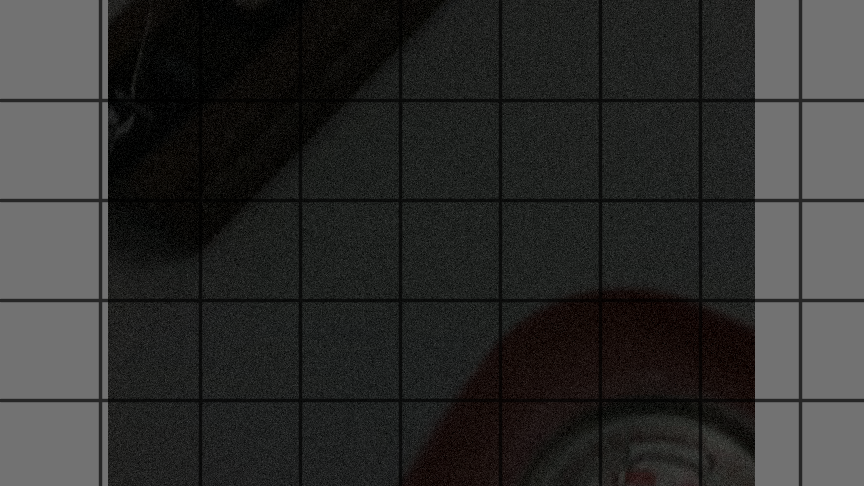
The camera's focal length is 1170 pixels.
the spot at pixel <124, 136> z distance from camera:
442 millimetres
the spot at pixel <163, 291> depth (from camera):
440 millimetres
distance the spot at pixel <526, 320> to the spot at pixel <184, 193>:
132 millimetres
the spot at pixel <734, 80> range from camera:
436 millimetres
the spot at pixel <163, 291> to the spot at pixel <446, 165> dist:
114 millimetres
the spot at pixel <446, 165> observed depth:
440 millimetres
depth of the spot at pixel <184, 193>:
430 millimetres
